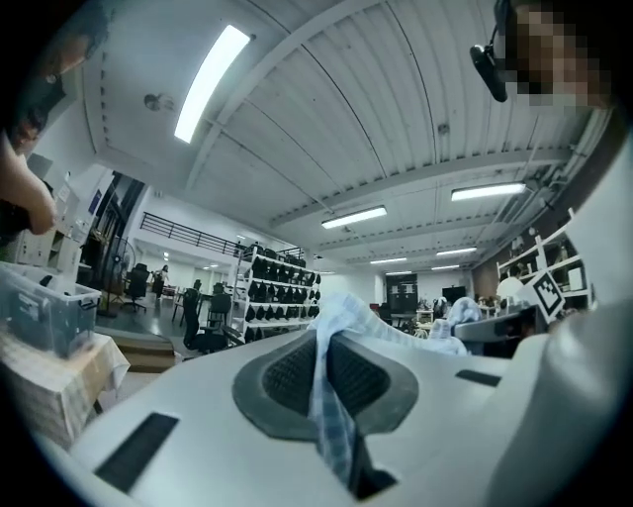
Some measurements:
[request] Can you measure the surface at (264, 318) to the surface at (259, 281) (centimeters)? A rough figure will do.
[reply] Straight line: 70 centimeters.
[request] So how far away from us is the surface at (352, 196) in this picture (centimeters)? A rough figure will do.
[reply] Estimated at 227 centimeters.
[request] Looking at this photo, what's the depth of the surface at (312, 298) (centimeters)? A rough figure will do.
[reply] It's 367 centimeters away.
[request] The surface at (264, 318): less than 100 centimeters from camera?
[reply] No.
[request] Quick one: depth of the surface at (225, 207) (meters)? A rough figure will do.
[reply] It's roughly 2.64 meters from the lens.
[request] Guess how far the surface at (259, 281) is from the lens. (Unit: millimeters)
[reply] 2546 millimeters from the camera.
